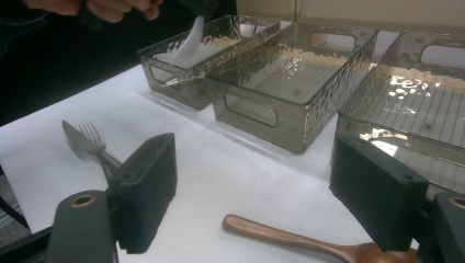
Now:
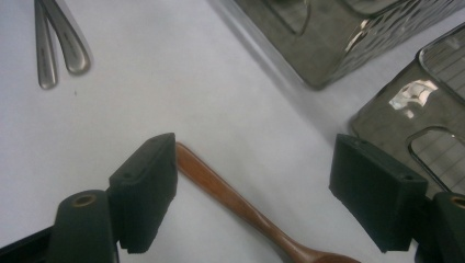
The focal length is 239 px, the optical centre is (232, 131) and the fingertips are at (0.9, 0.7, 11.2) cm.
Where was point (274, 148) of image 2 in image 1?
[292, 196]
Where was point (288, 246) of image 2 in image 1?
[331, 251]
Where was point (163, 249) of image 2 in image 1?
out of view
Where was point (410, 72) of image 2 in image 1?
[341, 120]
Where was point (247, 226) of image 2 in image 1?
[297, 249]
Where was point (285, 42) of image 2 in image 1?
[269, 133]
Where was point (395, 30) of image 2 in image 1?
[326, 106]
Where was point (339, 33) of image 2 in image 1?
[296, 118]
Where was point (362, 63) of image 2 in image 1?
[319, 129]
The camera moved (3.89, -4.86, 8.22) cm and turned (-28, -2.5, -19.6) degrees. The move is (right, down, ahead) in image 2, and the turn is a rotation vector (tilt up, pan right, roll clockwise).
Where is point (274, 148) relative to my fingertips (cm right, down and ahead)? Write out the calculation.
Match in image 1: (292, 196)
Lens distortion: small
With the camera's turn undone = (292, 196) rotated by (28, 2.5, 19.6) degrees = (296, 97)
Disparity in y = 97 − 148 = -51 px
Pixels from centre = 97 − 131 = -34 px
Depth = (focal length × move down − pixels from centre × move ahead) / disparity = (239 × (-4.86) − (-34) × 8.22) / (-51) = (-1161.54 − (-279.48)) / (-51) = -882.06 / (-51) = 17.3 cm
Right of the camera = (x − centre x) × depth / focal length = (274 − 232) × 17.3 / 239 = 3.0 cm
Down from the camera = (y − centre y) × depth / focal length = (148 − 131) × 17.3 / 239 = 1.2 cm
Offset = (right, down, depth) − fingertips = (3.0, 1.2, 17.3) − (0.9, 0.7, 11.2) = (2.1, 0.5, 6.1) cm
Between the fingers? no
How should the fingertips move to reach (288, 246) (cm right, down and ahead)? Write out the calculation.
Match in image 1: (331, 251)
Lens distortion: small
With the camera's turn undone = (331, 251) rotated by (28, 2.5, 19.6) degrees = (307, 152)
Disparity in y = 152 − 246 = -94 px
Pixels from centre = 152 − 131 = 21 px
Depth = (focal length × move down − pixels from centre × move ahead) / disparity = (239 × (-4.86) − 21 × 8.22) / (-94) = (-1161.54 − 172.62) / (-94) = -1334.16 / (-94) = 14.2 cm
Right of the camera = (x − centre x) × depth / focal length = (288 − 232) × 14.2 / 239 = 3.3 cm
Down from the camera = (y − centre y) × depth / focal length = (246 − 131) × 14.2 / 239 = 6.8 cm
Offset = (right, down, depth) − fingertips = (3.3, 6.8, 14.2) − (0.9, 0.7, 11.2) = (2.4, 6.1, 3.0) cm
Between the fingers? no
